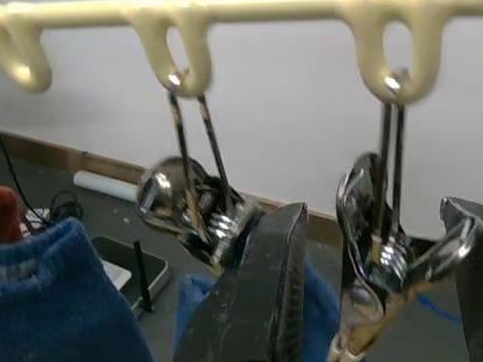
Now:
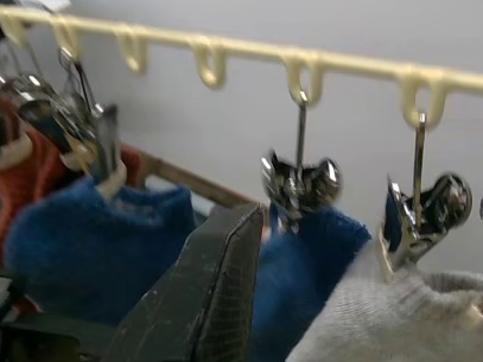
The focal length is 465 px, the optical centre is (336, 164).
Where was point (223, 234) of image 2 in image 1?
on the gripper
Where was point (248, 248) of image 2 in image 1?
on the gripper
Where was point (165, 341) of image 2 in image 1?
on the gripper
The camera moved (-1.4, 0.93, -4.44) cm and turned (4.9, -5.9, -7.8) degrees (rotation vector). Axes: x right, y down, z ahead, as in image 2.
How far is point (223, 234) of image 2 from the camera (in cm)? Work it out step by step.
Same point in image 1: it moves with the camera, so can't triangulate
Depth by eye: about 8.1 cm
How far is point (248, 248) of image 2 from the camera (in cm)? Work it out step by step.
Same point in image 1: it moves with the camera, so can't triangulate
Depth by eye: about 8.8 cm
